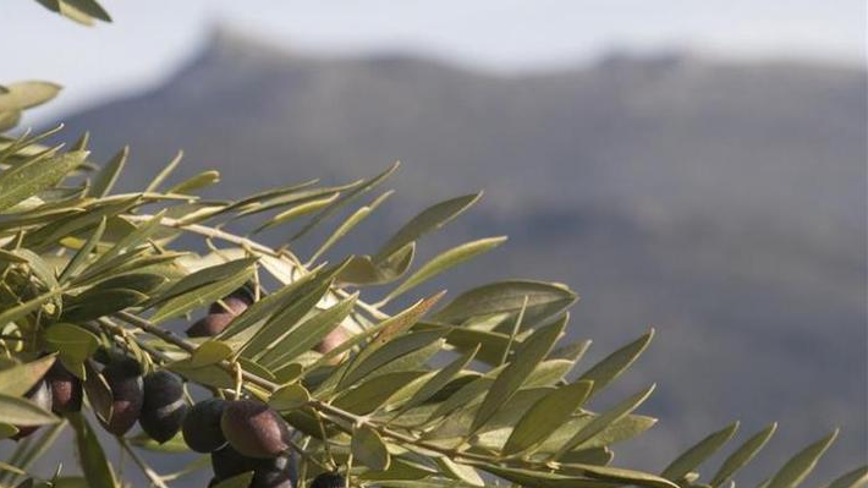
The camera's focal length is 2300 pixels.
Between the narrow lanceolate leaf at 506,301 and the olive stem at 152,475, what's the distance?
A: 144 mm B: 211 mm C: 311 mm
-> A
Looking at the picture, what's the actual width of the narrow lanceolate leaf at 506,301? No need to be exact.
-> 10 mm
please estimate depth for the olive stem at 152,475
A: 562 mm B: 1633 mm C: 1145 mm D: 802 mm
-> D
